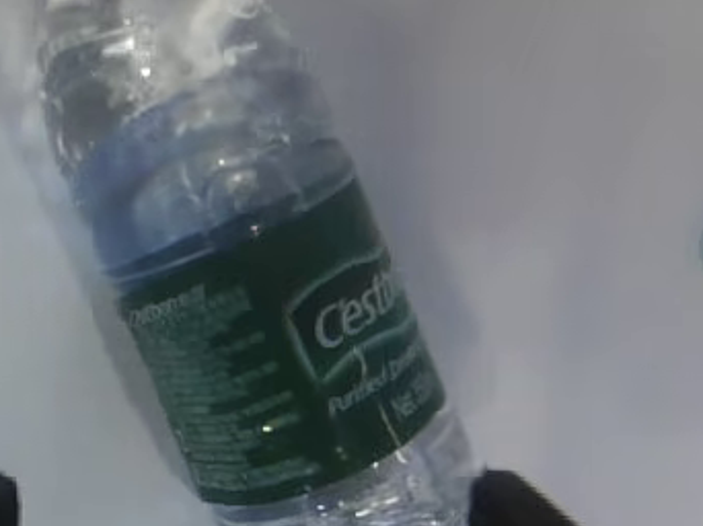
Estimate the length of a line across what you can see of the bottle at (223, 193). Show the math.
Physical span ≈ 5.6 cm
Opposite edges: (95, 249), (339, 144)
Apparent span = sqrt((339 - 95)^2 + (249 - 144)^2) = 266 px
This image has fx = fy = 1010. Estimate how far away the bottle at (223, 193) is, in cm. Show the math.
Distance from the camera = focal length * physical span / apparent span = 1010 * 5.6 / 266 = 21.3 cm
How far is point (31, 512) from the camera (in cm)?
25.3
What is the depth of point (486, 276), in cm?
27.0
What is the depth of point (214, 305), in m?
0.201
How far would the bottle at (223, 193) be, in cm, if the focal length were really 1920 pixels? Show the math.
Distance from the camera = focal length * physical span / apparent span = 1920 * 5.6 / 266 = 40.4 cm
